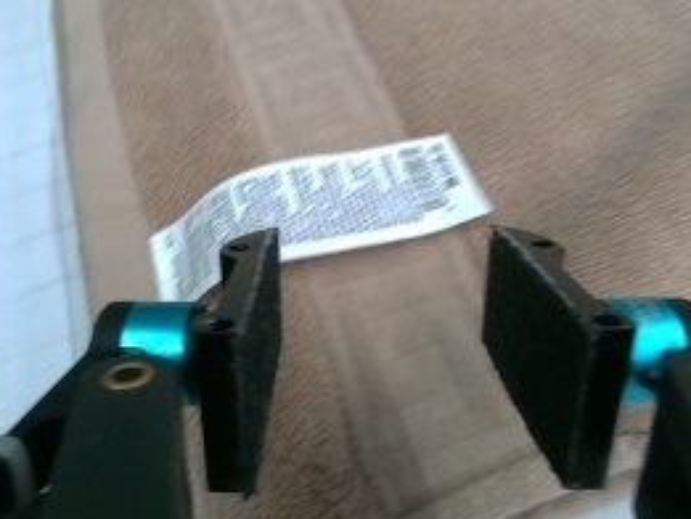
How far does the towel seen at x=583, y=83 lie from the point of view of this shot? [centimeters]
It's about 18.6 centimeters away.

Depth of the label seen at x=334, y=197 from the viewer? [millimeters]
168 millimeters.

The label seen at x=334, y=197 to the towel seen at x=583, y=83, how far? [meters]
Roughly 0.090 meters in a straight line.

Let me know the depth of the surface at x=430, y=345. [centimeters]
The surface at x=430, y=345 sits about 14.6 centimeters away.

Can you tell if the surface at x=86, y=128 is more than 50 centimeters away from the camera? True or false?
False.

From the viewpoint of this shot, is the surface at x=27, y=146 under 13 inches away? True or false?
True.

